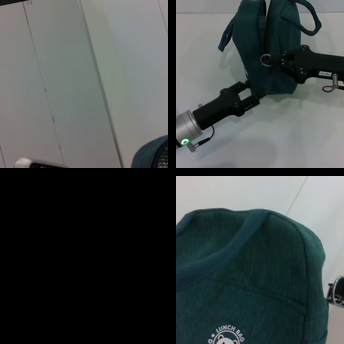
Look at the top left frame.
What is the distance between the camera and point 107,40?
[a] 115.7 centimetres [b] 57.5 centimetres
a
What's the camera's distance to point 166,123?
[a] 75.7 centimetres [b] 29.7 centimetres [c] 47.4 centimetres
a
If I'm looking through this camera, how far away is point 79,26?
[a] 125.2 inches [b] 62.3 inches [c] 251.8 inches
b
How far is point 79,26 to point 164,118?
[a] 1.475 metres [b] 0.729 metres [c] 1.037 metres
c
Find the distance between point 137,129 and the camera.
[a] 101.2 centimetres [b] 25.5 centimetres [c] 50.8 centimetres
a
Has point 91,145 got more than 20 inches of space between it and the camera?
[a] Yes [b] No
a
